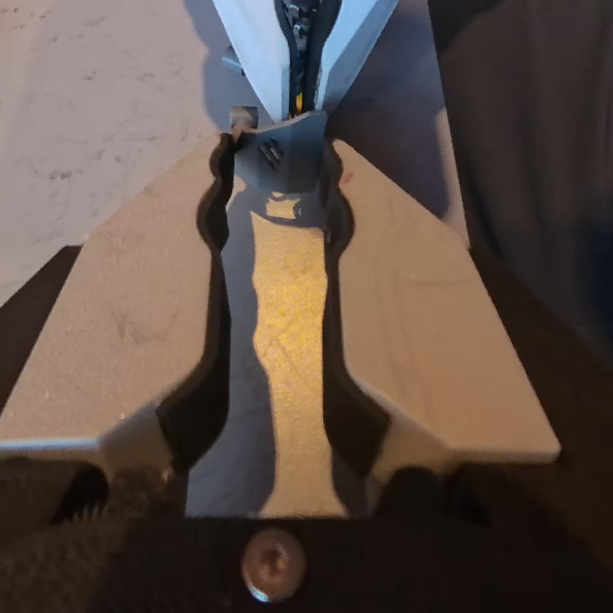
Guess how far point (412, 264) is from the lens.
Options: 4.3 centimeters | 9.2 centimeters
9.2 centimeters
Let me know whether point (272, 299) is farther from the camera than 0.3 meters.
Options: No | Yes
No
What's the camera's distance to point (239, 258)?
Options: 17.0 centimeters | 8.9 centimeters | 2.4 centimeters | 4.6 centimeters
17.0 centimeters
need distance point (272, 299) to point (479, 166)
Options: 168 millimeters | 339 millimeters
168 millimeters
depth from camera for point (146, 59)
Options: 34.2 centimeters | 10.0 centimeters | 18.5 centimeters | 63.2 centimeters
18.5 centimeters
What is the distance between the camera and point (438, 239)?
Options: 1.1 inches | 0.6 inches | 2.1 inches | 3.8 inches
3.8 inches
